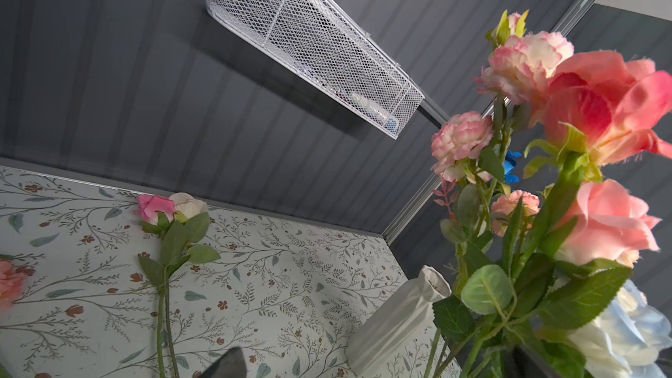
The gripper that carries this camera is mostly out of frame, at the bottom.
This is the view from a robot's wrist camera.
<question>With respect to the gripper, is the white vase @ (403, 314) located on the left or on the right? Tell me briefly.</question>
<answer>Should be right.</answer>
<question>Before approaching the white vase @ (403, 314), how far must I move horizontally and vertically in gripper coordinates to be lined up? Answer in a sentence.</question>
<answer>You'd move 0.052 m right and 0.274 m down.</answer>
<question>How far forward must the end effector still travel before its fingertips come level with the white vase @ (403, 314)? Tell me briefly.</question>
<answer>About 0.276 m.</answer>
